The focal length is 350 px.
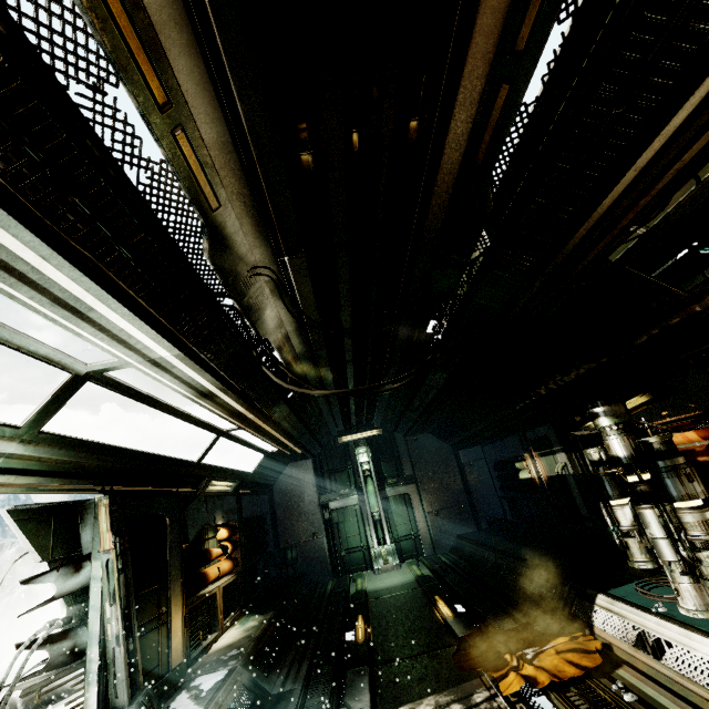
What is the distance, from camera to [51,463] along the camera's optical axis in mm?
3592

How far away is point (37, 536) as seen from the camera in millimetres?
4289

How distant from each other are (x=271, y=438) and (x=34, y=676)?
4895 mm

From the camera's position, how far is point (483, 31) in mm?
2020

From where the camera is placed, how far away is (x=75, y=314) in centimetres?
255

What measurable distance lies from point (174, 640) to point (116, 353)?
481 centimetres

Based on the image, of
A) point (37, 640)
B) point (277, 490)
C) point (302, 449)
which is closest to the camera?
point (37, 640)

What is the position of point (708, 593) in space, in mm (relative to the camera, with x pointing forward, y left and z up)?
(3918, -3912, -2639)

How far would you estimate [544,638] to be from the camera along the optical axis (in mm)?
4922

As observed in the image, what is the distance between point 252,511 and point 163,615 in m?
5.41

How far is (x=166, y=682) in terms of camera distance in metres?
4.96

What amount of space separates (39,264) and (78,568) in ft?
14.2

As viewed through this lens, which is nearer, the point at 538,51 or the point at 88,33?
the point at 88,33

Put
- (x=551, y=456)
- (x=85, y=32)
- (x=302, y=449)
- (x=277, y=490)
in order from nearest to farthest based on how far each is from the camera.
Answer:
(x=85, y=32)
(x=551, y=456)
(x=302, y=449)
(x=277, y=490)

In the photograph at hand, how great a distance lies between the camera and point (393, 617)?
7273mm

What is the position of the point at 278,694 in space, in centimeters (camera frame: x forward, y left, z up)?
(526, 113, -504)

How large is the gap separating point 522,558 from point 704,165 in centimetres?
756

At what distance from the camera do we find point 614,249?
448 centimetres

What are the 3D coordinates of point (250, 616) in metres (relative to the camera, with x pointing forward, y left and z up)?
(7.98, 2.33, -5.90)

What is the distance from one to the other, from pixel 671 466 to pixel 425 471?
981 centimetres

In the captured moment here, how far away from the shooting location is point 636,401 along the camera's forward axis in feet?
17.7
